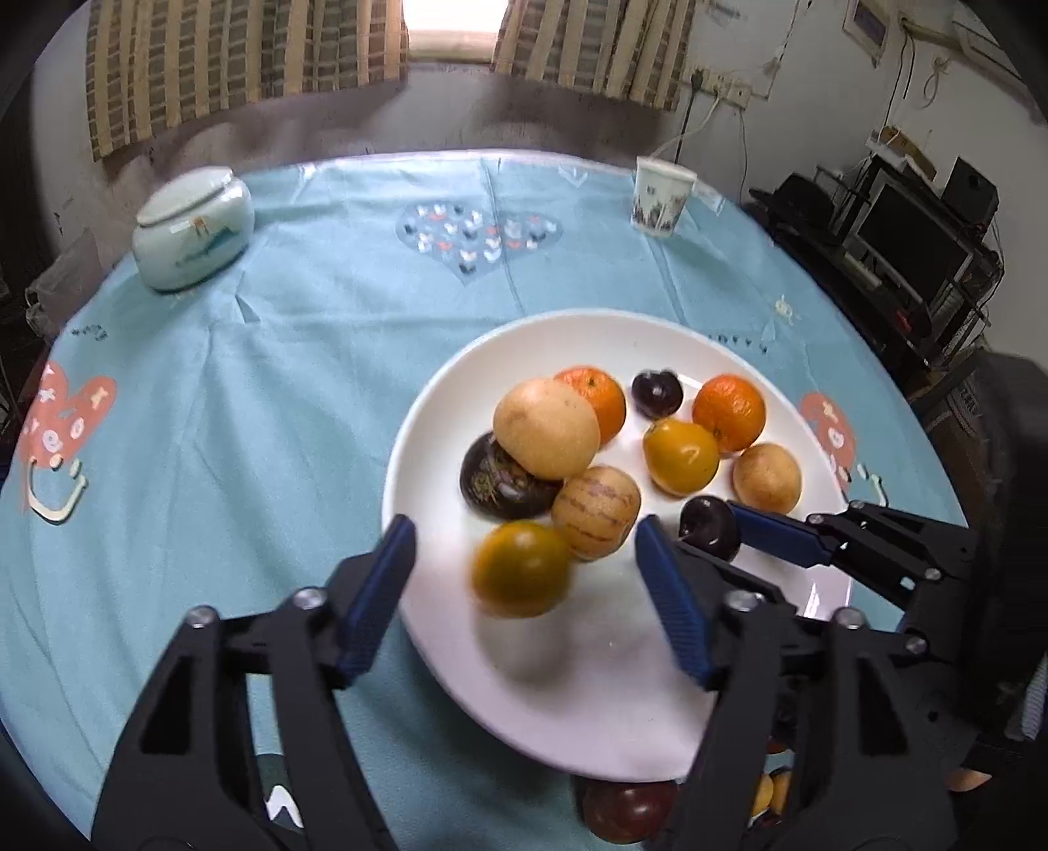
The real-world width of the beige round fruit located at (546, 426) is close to 5 cm.
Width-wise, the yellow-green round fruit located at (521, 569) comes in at 4 cm.
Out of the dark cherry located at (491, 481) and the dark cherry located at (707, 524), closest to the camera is the dark cherry located at (707, 524).
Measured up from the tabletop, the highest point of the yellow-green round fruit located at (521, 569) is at 4 cm.
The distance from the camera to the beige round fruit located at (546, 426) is 16 cm.
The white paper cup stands 8 cm high.
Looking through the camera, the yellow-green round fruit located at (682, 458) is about 19 cm away.
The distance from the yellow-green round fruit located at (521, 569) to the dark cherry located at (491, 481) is 4 cm.
